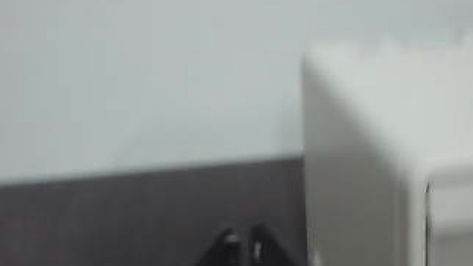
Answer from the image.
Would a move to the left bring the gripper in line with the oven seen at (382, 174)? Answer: no
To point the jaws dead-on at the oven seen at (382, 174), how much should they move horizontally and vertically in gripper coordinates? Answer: right 0.060 meters and down 0.068 meters
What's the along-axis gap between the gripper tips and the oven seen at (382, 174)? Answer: 0.148 meters
